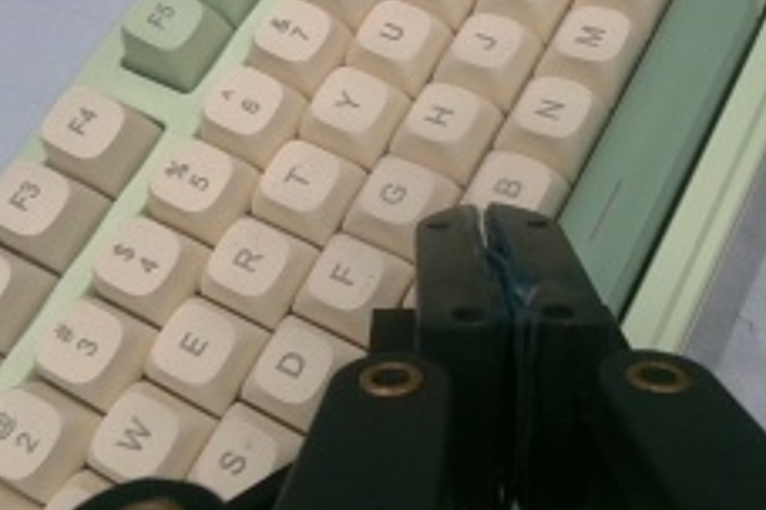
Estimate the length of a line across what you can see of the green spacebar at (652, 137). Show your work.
True size ≈ 1.7 cm
Opposite edges: (613, 118), (694, 159)
Size in pixels = √((694 - 613)² + (159 - 118)²) = 91 px
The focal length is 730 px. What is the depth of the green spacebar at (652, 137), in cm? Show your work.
Depth = focal length × true size / size in pixels = 730 × 1.7 / 91 = 13.6 cm
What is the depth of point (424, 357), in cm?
8.2
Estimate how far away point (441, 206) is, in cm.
13.9
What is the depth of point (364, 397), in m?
0.075
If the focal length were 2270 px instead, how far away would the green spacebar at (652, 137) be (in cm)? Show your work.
Depth = focal length × true size / size in pixels = 2270 × 1.7 / 91 = 42.4 cm
